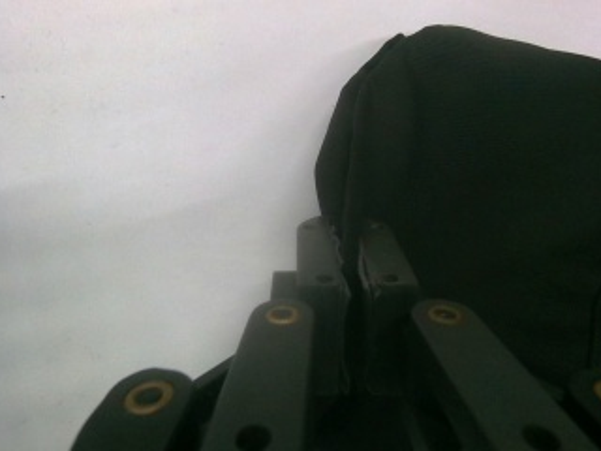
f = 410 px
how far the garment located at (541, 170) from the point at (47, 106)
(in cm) 18 centimetres
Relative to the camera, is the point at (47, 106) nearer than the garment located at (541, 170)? Yes
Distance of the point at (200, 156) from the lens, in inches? 5 inches
